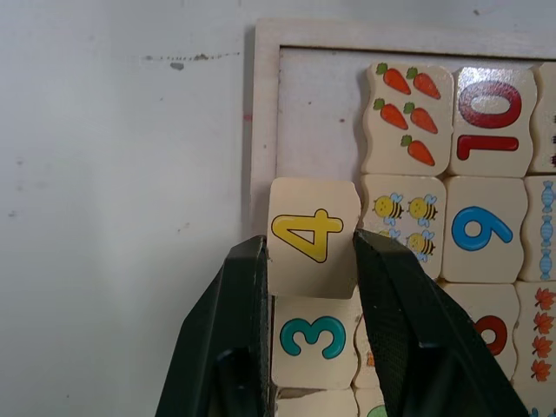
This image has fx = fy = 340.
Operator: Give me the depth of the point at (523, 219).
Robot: about 4.5 inches
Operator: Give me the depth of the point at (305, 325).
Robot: about 4.3 inches
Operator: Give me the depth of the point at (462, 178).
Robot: about 4.4 inches
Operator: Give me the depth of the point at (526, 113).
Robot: about 4.4 inches
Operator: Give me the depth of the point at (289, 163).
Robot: about 4.4 inches
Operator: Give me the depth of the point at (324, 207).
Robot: about 3.9 inches
